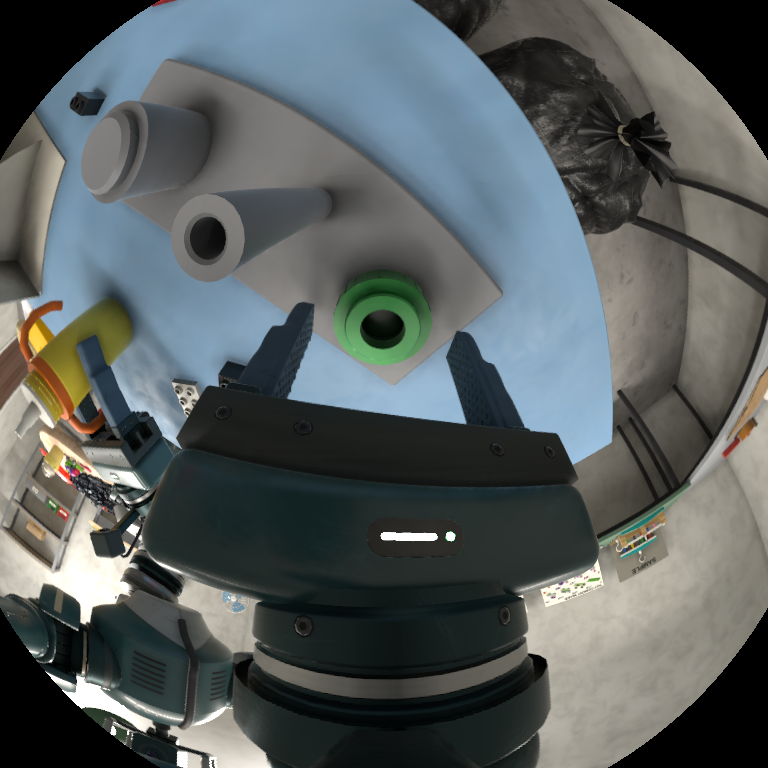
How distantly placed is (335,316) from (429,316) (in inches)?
2.14

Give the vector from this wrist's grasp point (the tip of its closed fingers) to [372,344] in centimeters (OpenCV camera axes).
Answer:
(-0.7, 0.6, 1.0)

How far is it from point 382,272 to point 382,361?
56 mm

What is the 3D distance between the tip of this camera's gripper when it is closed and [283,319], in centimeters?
8.0

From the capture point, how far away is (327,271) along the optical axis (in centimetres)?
14.9

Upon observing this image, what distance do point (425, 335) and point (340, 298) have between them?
5.5cm

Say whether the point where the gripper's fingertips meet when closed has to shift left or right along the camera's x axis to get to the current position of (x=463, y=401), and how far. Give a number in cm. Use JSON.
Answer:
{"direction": "right", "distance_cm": 3.8}

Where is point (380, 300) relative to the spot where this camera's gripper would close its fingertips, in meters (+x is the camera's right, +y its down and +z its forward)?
(-0.002, -0.014, -0.012)

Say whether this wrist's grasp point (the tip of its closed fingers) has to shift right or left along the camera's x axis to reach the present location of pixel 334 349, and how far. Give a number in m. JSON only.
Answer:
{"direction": "left", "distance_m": 0.037}

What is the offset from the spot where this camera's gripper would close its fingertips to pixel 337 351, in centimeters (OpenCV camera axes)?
(-3.5, 0.6, 5.0)

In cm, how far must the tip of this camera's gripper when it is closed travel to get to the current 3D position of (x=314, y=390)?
10.3

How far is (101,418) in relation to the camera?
142mm

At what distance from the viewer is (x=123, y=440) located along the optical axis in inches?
5.56

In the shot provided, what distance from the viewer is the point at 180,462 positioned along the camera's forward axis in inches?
1.70

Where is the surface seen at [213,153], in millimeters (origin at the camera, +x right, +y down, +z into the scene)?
(-99, -134, 91)

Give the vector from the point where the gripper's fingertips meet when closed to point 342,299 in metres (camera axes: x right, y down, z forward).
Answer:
(-0.023, -0.017, -0.007)

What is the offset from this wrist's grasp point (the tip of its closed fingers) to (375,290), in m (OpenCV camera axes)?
(-0.005, -0.021, -0.010)

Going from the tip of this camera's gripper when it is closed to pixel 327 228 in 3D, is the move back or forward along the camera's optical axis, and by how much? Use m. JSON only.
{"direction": "back", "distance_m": 0.018}

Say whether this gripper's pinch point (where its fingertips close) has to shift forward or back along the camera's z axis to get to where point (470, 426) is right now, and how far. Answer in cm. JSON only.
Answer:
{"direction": "back", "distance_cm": 7.8}

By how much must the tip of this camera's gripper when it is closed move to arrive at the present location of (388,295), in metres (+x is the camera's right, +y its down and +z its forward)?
(0.002, -0.017, -0.013)
